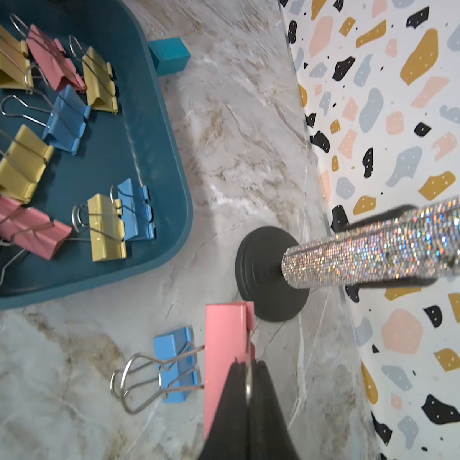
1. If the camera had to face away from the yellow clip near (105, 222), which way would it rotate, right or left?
right
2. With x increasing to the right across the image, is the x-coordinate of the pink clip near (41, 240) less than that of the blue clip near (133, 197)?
yes
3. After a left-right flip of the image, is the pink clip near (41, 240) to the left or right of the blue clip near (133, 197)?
right
